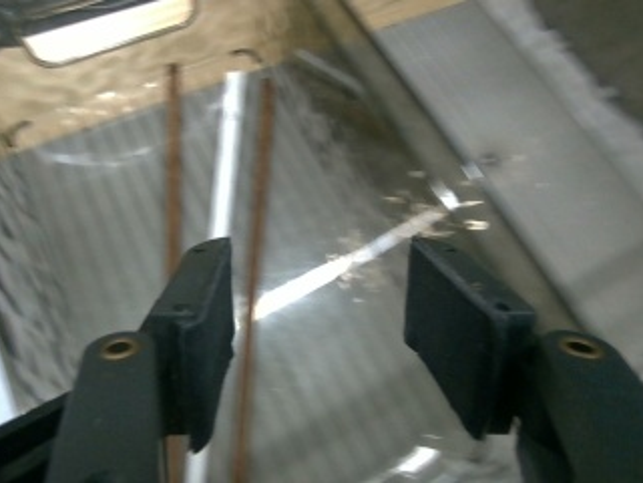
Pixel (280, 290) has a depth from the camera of 8.4 in.
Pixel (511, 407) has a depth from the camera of 3.0 in.
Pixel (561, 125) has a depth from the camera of 11.2 in.
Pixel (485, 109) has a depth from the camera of 10.9 in.
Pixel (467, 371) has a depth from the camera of 3.2 in.
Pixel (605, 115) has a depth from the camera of 10.9 in.
